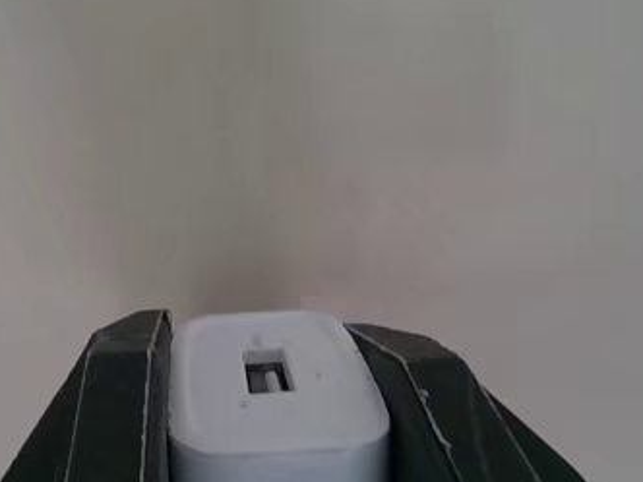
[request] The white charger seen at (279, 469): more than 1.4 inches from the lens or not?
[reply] Yes.
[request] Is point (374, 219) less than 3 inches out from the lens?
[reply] No.
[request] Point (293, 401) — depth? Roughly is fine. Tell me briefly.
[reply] About 3 inches.
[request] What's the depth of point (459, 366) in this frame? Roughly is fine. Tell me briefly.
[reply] Around 3 inches.
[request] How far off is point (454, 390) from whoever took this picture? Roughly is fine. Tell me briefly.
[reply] Around 3 inches.
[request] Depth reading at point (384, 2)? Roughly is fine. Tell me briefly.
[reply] Close to 4 inches.
